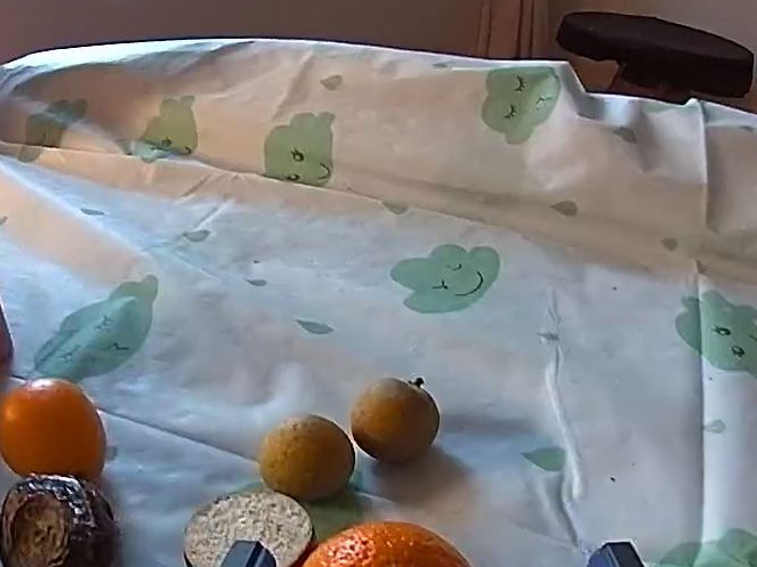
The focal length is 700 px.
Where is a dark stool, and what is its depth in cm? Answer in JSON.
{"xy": [676, 64], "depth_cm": 170.6}
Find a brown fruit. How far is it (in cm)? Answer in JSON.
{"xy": [396, 414], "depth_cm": 20.5}
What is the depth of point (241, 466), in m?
0.212
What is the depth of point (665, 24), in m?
1.958
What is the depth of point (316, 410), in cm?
23.3
